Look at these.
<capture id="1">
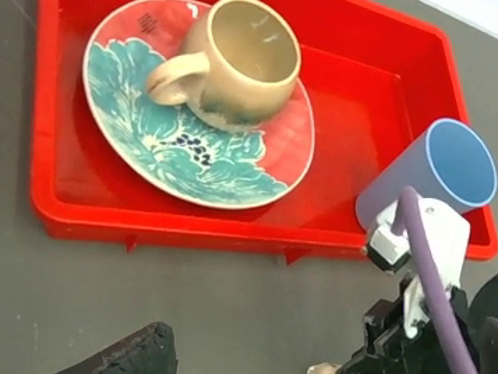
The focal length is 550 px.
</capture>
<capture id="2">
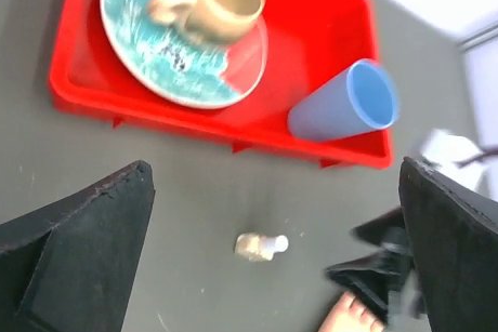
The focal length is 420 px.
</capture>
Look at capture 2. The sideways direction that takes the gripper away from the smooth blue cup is left.
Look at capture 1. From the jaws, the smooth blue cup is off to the right as seen in the photo.
